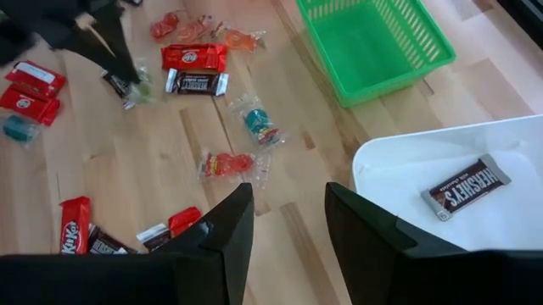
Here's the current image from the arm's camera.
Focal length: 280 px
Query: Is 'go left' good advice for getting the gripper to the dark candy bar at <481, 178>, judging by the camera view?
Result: no
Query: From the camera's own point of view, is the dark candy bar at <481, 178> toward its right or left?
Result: right
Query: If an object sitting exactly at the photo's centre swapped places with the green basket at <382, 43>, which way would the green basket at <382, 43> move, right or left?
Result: left
